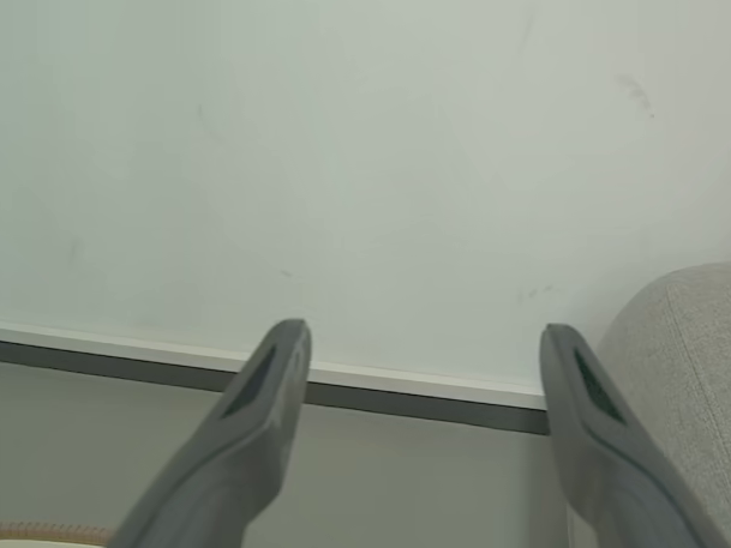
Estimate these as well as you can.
From the lens, the point at 387,522 is about 25.0 inches away.
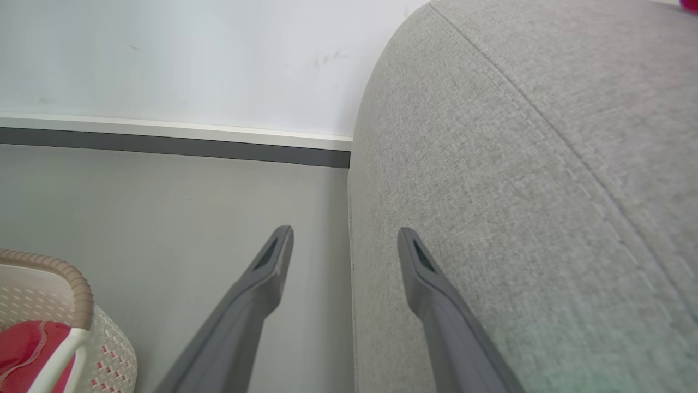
From the lens, the grey seat located at 517,163 is about 3.7 inches away.
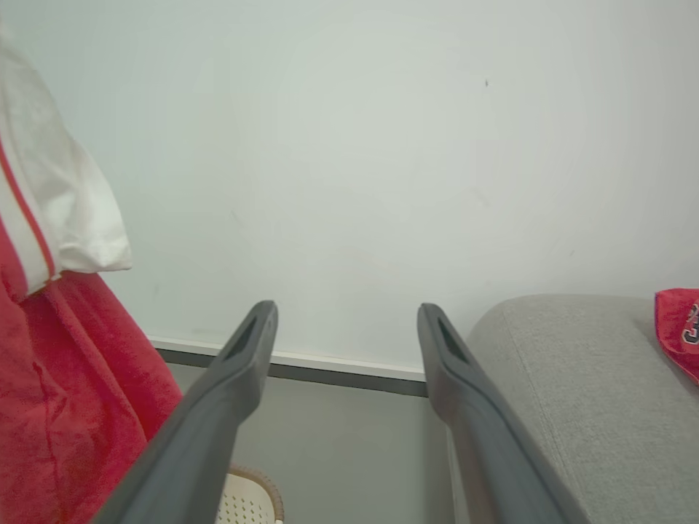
From the lens, the point at 449,41 is about 19.9 inches away.
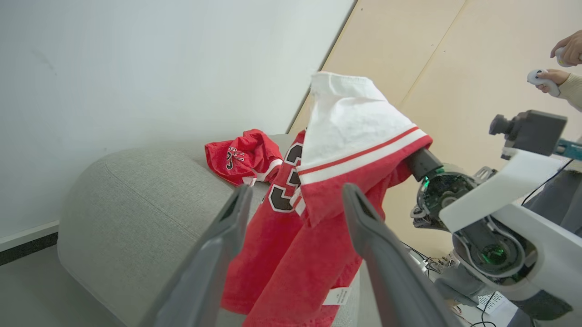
From the lens, the held garment located at 355,118 is about 7.9 inches away.
